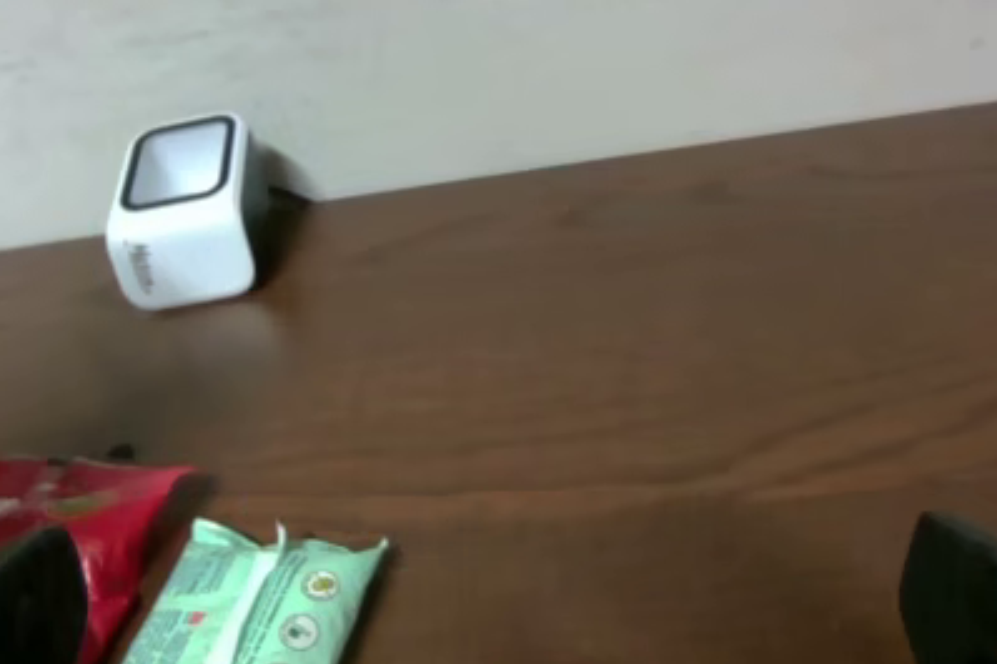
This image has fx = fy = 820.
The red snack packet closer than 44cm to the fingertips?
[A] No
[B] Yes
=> B
